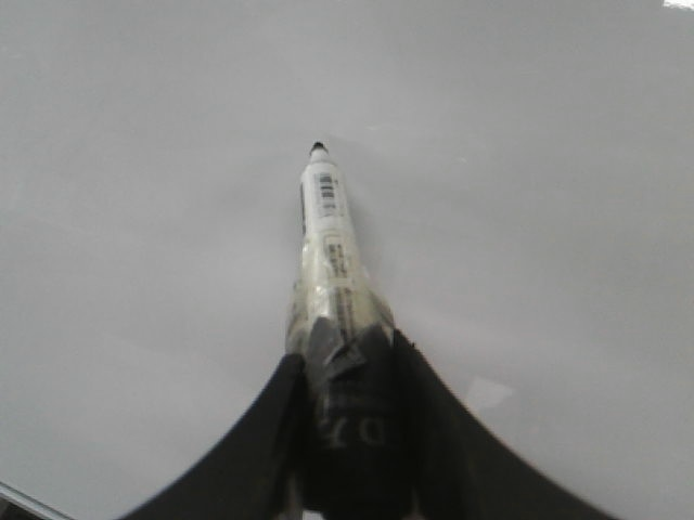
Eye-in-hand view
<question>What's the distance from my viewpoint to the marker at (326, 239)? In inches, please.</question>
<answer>7.4in.</answer>
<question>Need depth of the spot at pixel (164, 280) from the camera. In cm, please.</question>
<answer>28.7cm.</answer>
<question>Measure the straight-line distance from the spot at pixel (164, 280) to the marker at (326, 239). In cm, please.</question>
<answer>13.6cm.</answer>
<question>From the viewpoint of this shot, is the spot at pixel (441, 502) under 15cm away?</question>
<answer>Yes.</answer>
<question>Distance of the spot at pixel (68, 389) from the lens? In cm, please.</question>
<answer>33.3cm.</answer>
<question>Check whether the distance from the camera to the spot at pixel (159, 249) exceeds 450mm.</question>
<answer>No.</answer>
